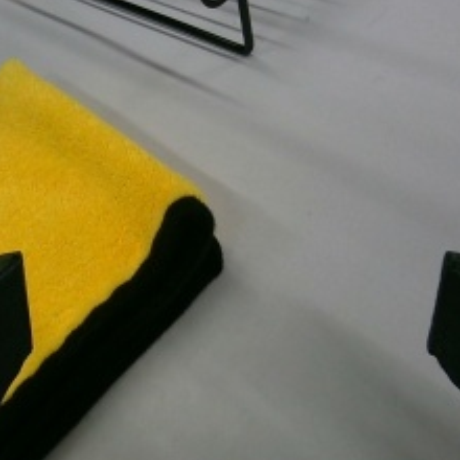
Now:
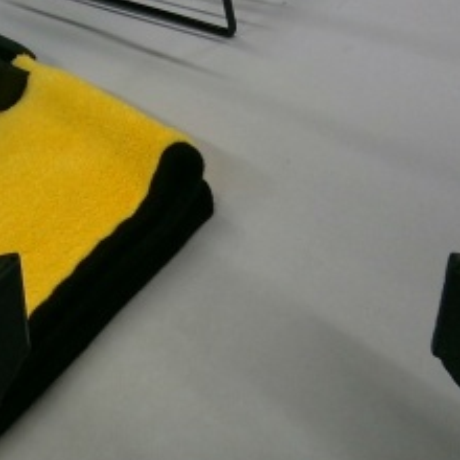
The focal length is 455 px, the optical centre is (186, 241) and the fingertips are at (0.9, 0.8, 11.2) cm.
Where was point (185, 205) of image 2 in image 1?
[190, 270]
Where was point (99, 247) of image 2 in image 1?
[94, 314]
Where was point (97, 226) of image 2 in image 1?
[91, 285]
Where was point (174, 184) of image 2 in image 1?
[180, 244]
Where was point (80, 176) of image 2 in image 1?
[74, 221]
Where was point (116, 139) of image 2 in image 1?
[115, 180]
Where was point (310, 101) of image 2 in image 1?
[335, 140]
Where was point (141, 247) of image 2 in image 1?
[139, 318]
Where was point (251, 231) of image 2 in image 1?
[263, 296]
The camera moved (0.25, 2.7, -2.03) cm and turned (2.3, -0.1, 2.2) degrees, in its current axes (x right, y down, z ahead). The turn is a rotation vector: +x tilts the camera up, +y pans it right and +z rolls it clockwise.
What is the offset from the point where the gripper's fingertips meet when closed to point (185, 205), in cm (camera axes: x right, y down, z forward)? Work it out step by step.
Match in image 1: (190, 270)
Lens distortion: small
Corrected for the turn = (190, 270) rotated by (-2.3, 0.1, -2.2) degrees = (192, 288)
Shift in y = 288 - 205 = 83 px
Pixels from centre = 288 - 241 = 47 px
Depth = (focal length * move down - pixels from centre * move ahead) / shift = (455 * 2.7 - 47 * (-2.03)) / 83 = (1228.5 - (-95.41)) / 83 = 1323.91 / 83 = 16.0 cm
Right of the camera = (x - centre x) * depth / focal length = (185 - 186) * 16.0 / 455 = 0.0 cm
Down from the camera = (y - centre y) * depth / focal length = (205 - 241) * 16.0 / 455 = -1.3 cm
From the fingertips = (right, down, depth) - fingertips = (0.0, -1.3, 16.0) - (0.9, 0.8, 11.2) = (-0.9, -2.1, 4.8) cm
Between the fingers? no
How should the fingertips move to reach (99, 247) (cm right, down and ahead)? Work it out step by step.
Match in image 1: (94, 314)
Lens distortion: small
Corrected for the turn = (94, 314) rotated by (-2.3, 0.1, -2.2) degrees = (97, 336)
Shift in y = 336 - 247 = 89 px
Pixels from centre = 336 - 241 = 95 px
Depth = (focal length * move down - pixels from centre * move ahead) / shift = (455 * 2.7 - 95 * (-2.03)) / 89 = (1228.5 - (-192.85)) / 89 = 1421.35 / 89 = 16.0 cm
Right of the camera = (x - centre x) * depth / focal length = (99 - 186) * 16.0 / 455 = -3.1 cm
Down from the camera = (y - centre y) * depth / focal length = (247 - 241) * 16.0 / 455 = 0.2 cm
From the fingertips = (right, down, depth) - fingertips = (-3.1, 0.2, 16.0) - (0.9, 0.8, 11.2) = (-4.0, -0.6, 4.8) cm
Between the fingers? no
